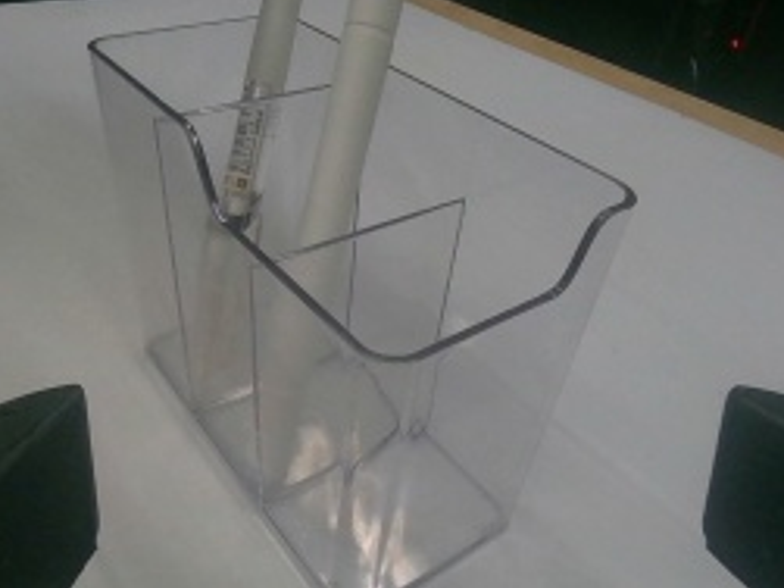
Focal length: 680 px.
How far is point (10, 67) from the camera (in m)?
0.429
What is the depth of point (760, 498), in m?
0.076
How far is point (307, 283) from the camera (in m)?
0.147
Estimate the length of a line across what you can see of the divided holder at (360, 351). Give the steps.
Real size ≈ 12.7 cm
Opposite edges: (124, 223), (545, 427)
Apparent size = √((545 - 124)² + (427 - 223)²) = 468 px
